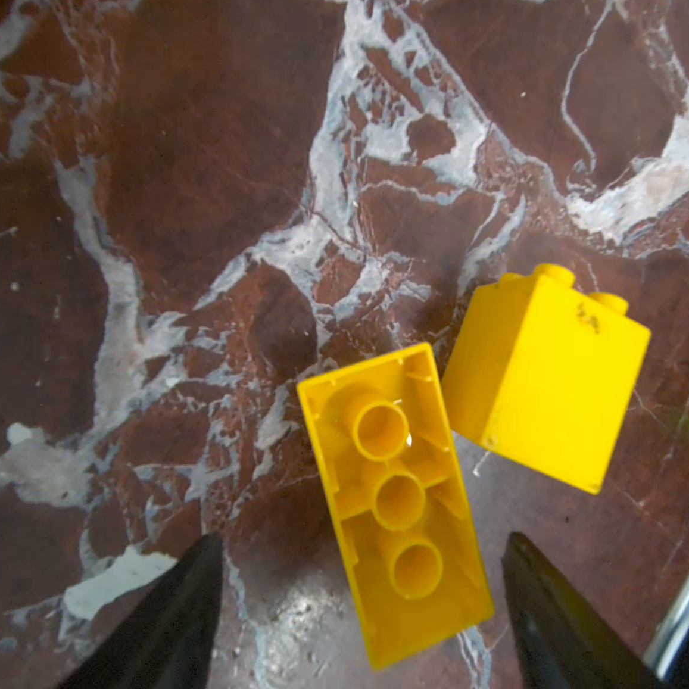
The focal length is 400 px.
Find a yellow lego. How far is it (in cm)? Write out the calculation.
Location: (374, 404)
Edge pixels: (362, 362), (437, 642)
Size in the image = √((437 − 362)² + (642 − 362)²) = 290 px
True size ≈ 6.2 cm
Distance from the camera = focal length × true size / size in the image = 400 × 6.2 / 290 = 8.6 cm
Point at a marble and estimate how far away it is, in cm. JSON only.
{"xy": [144, 196], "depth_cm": 10.2}
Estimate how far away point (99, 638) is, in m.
0.100
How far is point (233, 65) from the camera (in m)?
0.106
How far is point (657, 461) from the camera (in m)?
0.132
